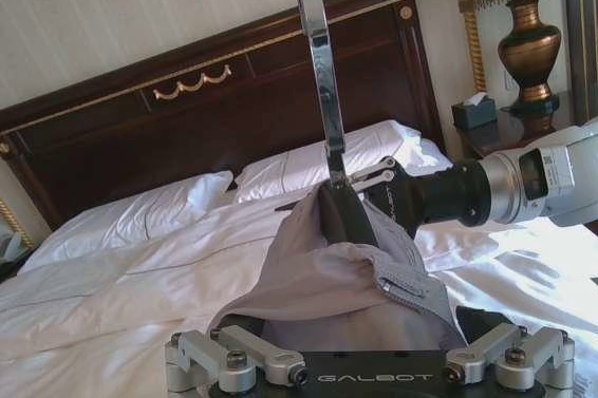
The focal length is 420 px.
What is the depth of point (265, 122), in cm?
181.6
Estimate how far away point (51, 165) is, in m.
1.90
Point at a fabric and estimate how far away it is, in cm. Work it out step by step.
Location: (149, 214)
Edge pixels: (37, 250), (225, 191)
Size in the image = √((225 − 37)² + (250 − 191)²) = 197 px
True size ≈ 77.1 cm
Depth = focal length × true size ÷ size in the image = 420 × 77.1 ÷ 197 = 164.4 cm
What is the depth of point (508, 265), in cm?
77.0
